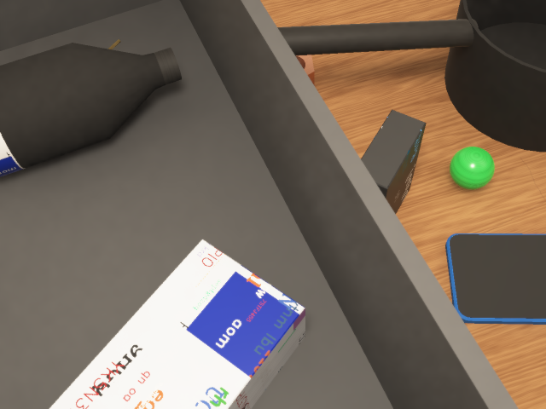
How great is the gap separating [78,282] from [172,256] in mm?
78

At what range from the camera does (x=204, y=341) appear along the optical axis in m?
0.412

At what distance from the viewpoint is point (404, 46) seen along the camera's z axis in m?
0.499

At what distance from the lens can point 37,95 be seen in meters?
0.503

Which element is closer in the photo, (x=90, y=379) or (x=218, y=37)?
(x=90, y=379)

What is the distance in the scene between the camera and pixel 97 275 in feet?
1.654

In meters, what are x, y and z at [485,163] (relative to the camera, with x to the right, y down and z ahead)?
(0.172, -0.034, 0.507)

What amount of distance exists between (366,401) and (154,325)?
15.8cm

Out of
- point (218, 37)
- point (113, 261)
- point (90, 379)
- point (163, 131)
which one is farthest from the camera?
point (163, 131)

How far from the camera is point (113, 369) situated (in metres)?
0.405

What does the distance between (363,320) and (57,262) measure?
10.07 inches

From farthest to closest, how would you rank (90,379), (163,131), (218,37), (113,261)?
1. (163,131)
2. (218,37)
3. (113,261)
4. (90,379)

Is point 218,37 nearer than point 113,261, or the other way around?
point 113,261

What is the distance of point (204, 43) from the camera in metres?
0.628

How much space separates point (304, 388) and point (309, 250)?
0.368 feet

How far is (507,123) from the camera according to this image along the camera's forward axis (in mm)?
537

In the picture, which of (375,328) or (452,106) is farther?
(452,106)

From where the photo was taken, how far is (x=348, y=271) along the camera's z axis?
41.6 cm

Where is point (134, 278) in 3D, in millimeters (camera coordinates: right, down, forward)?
(-111, 59, 501)

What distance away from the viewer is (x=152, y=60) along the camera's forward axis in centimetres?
54.8

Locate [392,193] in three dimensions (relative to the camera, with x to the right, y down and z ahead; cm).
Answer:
(8.7, -0.8, 45.8)

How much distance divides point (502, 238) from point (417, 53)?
221mm

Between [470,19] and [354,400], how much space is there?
1.034 feet
